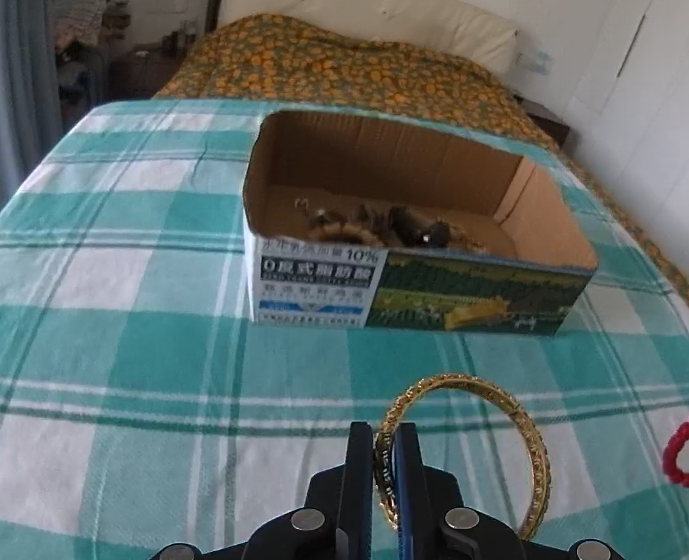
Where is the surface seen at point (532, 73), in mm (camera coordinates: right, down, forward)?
(1199, -1408, 2390)

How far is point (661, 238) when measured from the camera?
180.3cm

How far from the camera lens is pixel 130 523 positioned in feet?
0.61

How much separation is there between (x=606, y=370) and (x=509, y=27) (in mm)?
2462

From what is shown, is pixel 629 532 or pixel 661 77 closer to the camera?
pixel 629 532

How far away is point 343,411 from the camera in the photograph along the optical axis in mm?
271

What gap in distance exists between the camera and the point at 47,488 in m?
0.19

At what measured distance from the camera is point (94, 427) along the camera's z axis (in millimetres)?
225

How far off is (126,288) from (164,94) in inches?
55.83

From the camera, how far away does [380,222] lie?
1.384 ft

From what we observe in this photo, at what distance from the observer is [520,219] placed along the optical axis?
0.45 m

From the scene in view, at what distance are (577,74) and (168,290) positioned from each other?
3036 millimetres

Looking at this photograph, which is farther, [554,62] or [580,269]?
[554,62]

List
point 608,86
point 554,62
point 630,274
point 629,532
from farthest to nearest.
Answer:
1. point 554,62
2. point 608,86
3. point 630,274
4. point 629,532

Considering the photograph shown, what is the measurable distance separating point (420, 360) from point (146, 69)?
2320mm

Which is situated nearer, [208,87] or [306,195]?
[306,195]

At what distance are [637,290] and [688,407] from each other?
18.5cm

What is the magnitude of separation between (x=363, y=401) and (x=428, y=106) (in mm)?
1744

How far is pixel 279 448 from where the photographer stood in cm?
24.3

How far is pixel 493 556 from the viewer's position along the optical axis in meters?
0.06

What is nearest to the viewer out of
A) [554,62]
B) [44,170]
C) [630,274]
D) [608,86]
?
[44,170]

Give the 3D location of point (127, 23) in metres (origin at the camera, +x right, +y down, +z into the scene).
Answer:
(-1.223, -1.458, 1.822)

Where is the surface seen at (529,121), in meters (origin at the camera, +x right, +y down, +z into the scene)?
(0.930, -0.846, 1.944)
